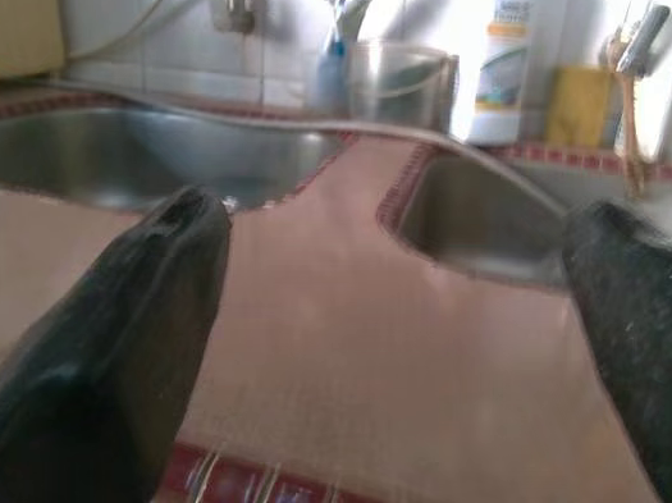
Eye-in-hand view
Question: Planning a pinch grasp on the yellow sponge seen at [581, 106]: how wide is it?
Answer: ~0.067 meters

Question: Camera distance of the yellow sponge seen at [581, 106]?
Answer: ~0.592 meters

